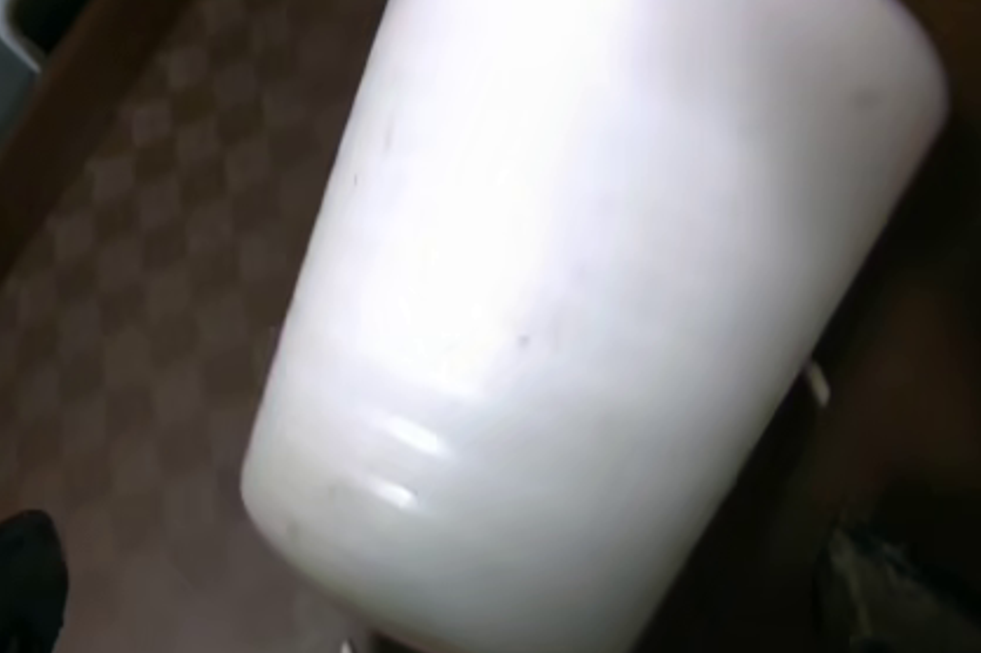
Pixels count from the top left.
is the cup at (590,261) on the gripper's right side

Yes.

